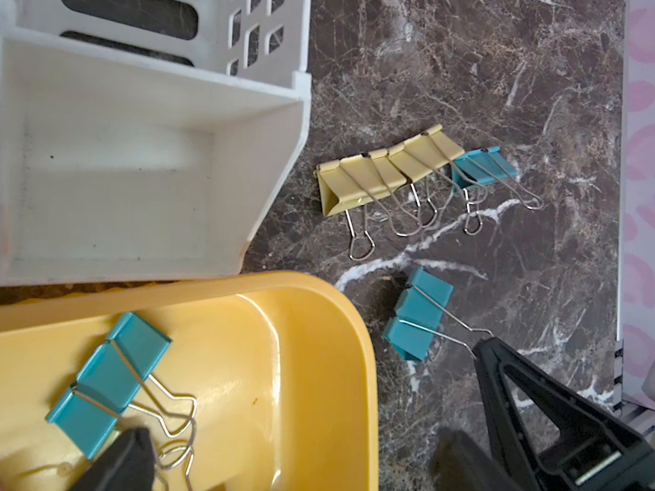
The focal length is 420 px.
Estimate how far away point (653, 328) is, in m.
0.489
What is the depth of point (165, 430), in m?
0.199
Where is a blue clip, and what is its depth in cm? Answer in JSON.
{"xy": [105, 380], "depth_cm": 17.6}
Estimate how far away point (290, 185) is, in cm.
23.2
